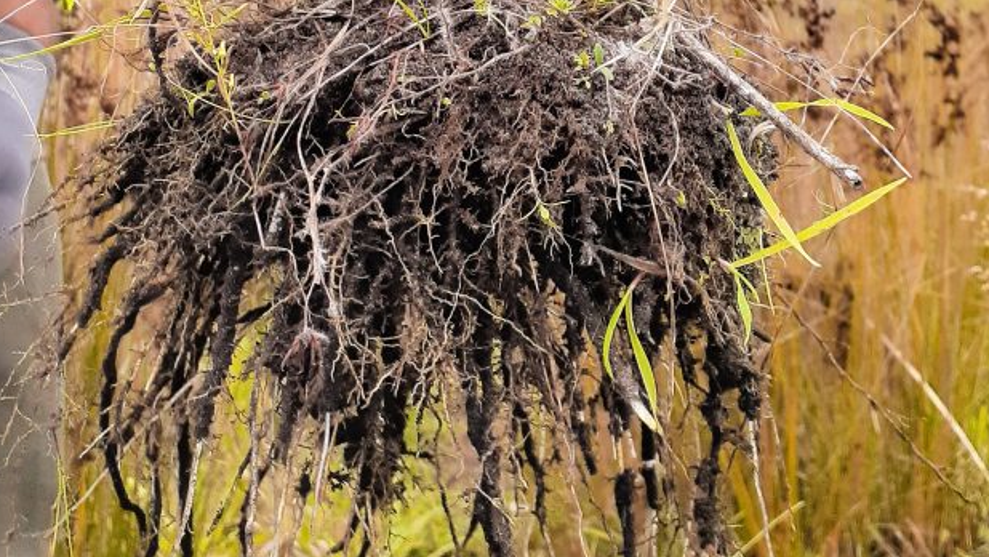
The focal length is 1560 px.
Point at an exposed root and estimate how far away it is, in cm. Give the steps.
Position in the image: (428, 256)
Edges: (96, 271), (756, 240)
Span in pixels = √((756 − 96)² + (271 − 240)²) = 661 px
Actual span ≈ 25.0 cm
Distance from the camera = focal length × actual span / span in pixels = 1560 × 25.0 / 661 = 59.0 cm
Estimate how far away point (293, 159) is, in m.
0.592
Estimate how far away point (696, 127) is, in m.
0.602
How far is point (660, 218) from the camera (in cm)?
58.8
